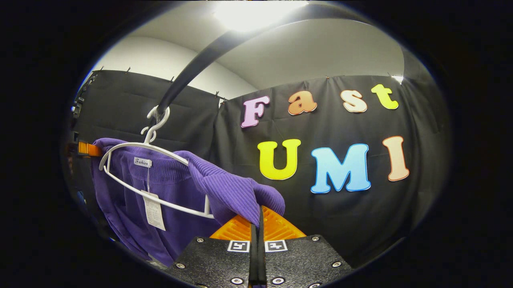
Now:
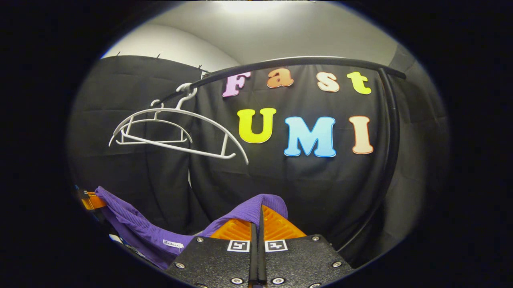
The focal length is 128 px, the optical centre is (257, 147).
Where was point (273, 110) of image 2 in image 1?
[297, 141]
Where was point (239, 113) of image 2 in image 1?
[259, 145]
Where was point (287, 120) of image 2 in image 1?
[313, 152]
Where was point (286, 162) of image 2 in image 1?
[313, 200]
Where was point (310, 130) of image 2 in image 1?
[341, 162]
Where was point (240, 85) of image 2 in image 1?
[259, 114]
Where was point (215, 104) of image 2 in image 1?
[234, 136]
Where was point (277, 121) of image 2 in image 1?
[303, 154]
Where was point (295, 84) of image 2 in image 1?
[319, 108]
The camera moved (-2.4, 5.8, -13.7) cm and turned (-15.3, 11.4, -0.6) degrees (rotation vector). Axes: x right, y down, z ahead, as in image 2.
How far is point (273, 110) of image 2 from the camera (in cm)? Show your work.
In image 1: (297, 141)
Lens distortion: too large to triangulate
Depth ≈ 95.8 cm
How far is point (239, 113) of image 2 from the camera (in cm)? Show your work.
In image 1: (259, 145)
Lens distortion: too large to triangulate
Depth ≈ 107.0 cm
